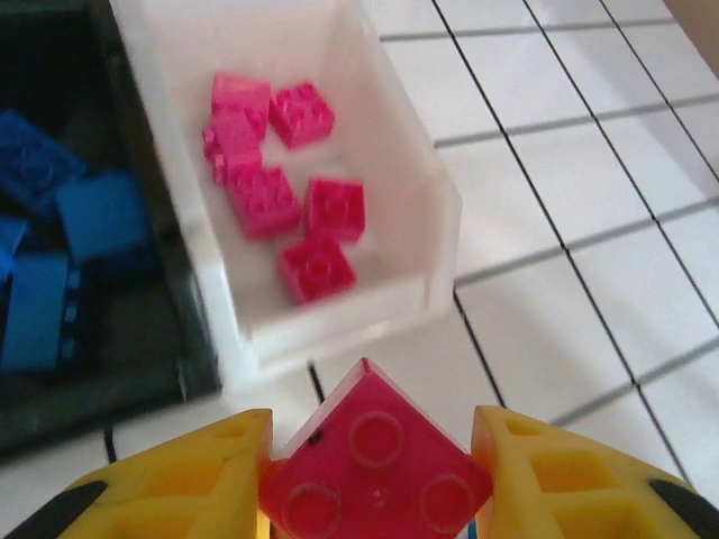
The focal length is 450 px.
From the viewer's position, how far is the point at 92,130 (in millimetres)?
238

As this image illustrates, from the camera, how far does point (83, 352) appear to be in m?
0.201

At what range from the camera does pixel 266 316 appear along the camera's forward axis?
0.238 meters

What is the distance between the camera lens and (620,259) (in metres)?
0.326

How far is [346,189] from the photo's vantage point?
0.252 meters

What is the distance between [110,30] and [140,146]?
0.194 ft

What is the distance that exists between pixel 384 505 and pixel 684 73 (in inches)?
21.43

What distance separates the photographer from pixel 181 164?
173 millimetres

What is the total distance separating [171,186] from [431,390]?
0.563ft

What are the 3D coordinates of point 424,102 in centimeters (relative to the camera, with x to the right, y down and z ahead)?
(5.0, -12.6, 33.0)

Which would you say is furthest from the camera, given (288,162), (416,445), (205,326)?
(288,162)

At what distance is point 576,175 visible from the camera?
13.60 inches

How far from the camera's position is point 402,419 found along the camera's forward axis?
2.81 inches

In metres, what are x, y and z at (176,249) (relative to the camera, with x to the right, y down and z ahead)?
(-0.066, -0.008, 0.161)

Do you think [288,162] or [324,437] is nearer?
[324,437]

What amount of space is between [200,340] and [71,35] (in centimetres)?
14.7

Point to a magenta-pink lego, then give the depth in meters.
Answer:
[376,476], 0.069 meters

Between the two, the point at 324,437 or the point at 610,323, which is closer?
the point at 324,437
